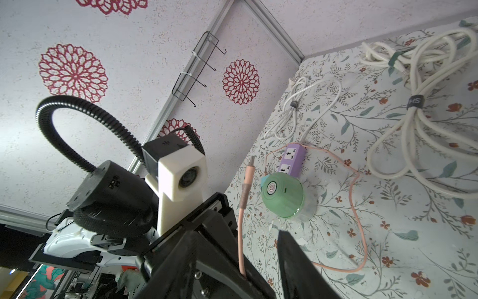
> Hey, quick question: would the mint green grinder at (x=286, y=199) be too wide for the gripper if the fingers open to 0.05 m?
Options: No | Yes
Yes
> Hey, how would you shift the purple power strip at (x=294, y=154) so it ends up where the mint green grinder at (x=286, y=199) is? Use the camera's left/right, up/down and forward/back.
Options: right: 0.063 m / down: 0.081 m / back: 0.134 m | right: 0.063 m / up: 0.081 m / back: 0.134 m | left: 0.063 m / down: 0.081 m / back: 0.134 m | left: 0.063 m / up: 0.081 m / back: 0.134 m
left: 0.063 m / down: 0.081 m / back: 0.134 m
